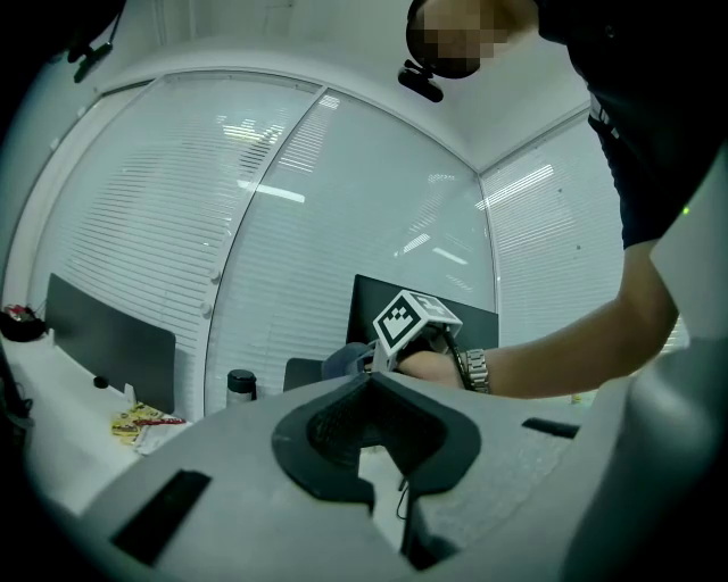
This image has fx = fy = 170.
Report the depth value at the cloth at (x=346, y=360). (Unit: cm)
28.2
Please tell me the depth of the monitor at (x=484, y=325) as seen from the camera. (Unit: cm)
54.2
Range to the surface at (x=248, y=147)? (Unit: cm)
46.1
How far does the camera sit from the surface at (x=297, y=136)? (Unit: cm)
54.8
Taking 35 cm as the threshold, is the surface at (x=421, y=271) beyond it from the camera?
Yes.
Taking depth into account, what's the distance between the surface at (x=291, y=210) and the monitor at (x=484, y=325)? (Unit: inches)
30.6
